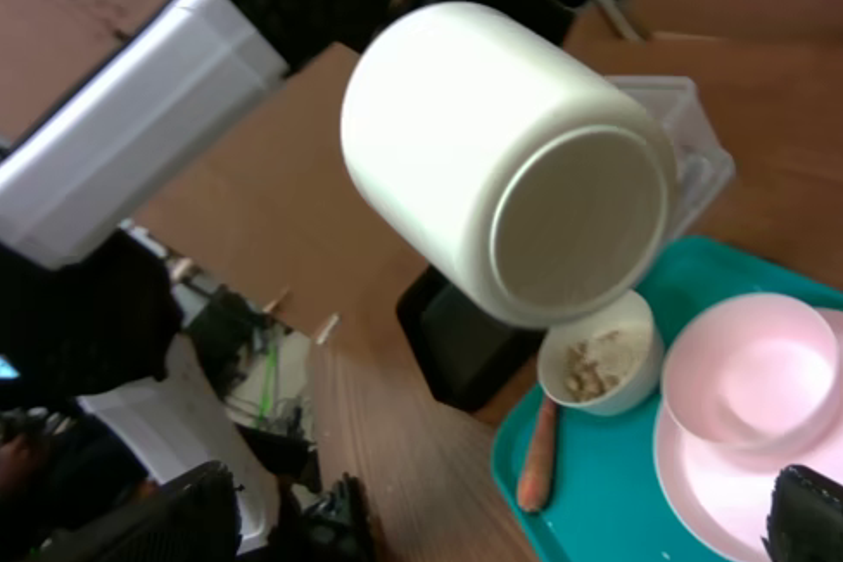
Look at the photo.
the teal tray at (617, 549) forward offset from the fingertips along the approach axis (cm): 23.0
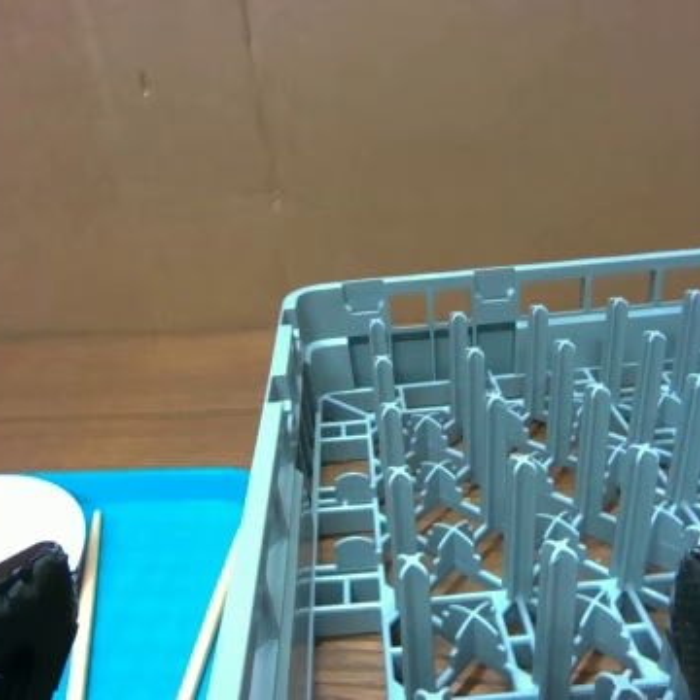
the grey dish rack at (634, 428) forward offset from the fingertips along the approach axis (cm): 26.2
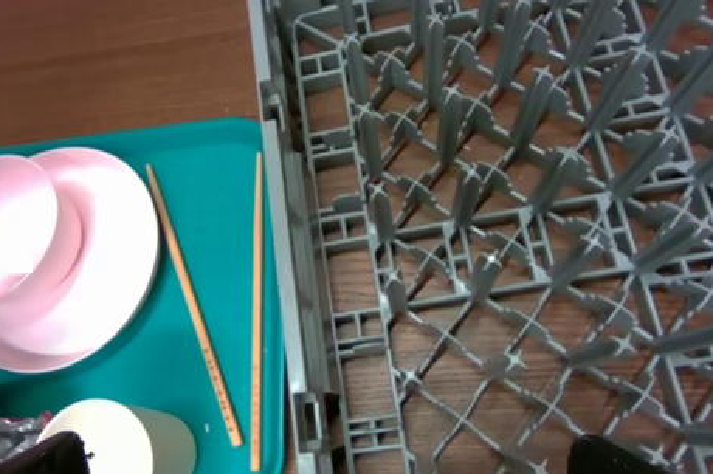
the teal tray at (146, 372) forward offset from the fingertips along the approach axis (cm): 24.0
